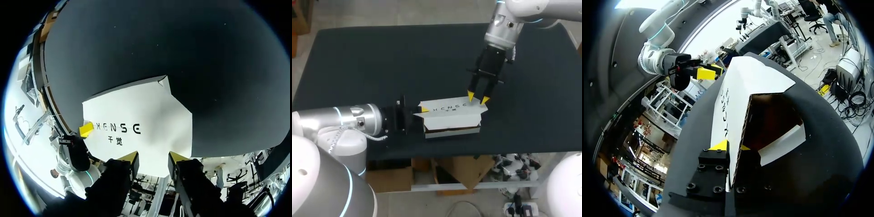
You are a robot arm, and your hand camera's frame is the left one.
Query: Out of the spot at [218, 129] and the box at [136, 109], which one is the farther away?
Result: The farther one is the spot at [218, 129].
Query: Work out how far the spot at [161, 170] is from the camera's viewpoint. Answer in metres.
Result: The spot at [161, 170] sits about 0.13 m away.
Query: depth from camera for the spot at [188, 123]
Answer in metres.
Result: It's 0.14 m away.
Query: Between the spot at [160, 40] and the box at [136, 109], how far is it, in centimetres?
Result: I'd say 11 cm.
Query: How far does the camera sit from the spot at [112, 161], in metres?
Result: Roughly 0.08 m.
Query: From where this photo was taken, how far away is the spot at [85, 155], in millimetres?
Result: Around 236 mm.
